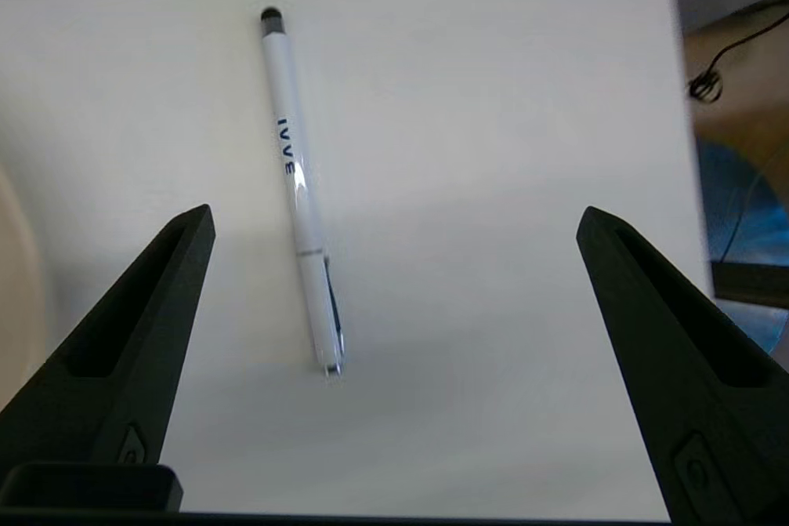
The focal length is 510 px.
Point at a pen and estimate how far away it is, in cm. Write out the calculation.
Pixel: (309, 244)
Edges: (267, 8), (333, 374)
Apparent span = √((333 - 267)² + (374 - 8)²) = 372 px
Real span ≈ 17.2 cm
Depth = focal length × real span / apparent span = 510 × 17.2 / 372 = 23.6 cm
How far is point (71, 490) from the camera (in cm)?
6.4
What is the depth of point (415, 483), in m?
0.252
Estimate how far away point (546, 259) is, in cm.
26.3
